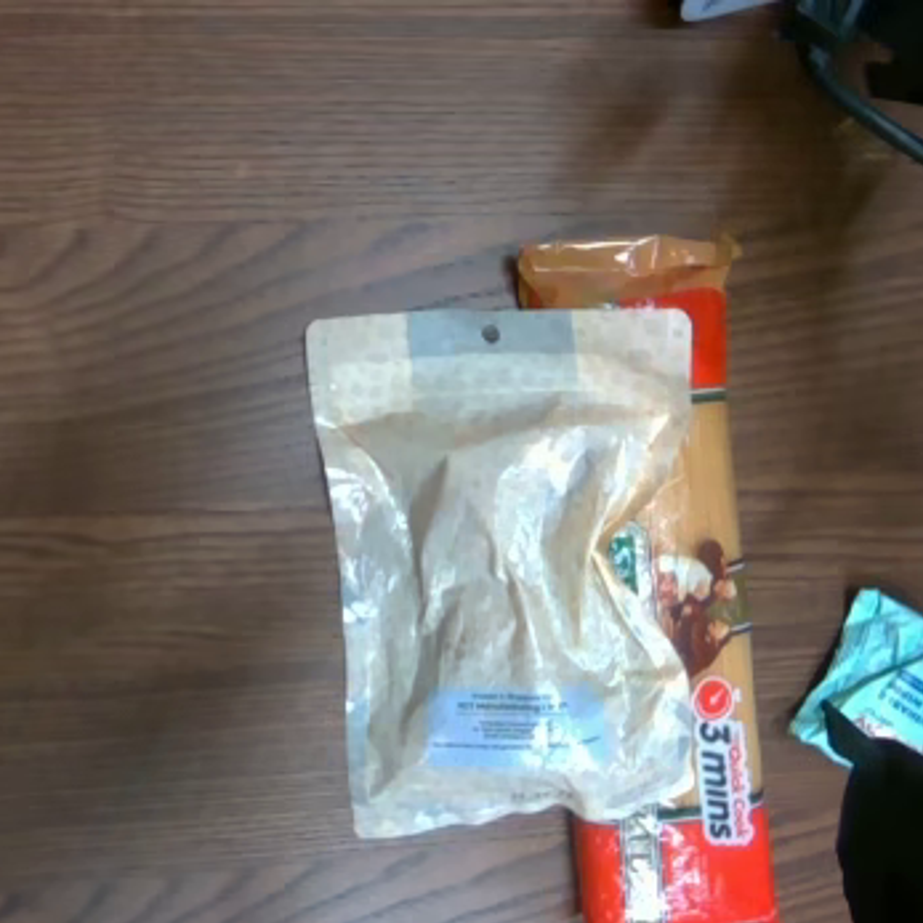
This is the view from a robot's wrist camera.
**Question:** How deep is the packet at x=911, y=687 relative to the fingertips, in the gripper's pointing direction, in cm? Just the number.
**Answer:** 24.4

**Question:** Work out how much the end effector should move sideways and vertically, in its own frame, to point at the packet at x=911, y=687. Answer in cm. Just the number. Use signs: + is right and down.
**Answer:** [24.9, 18.8]

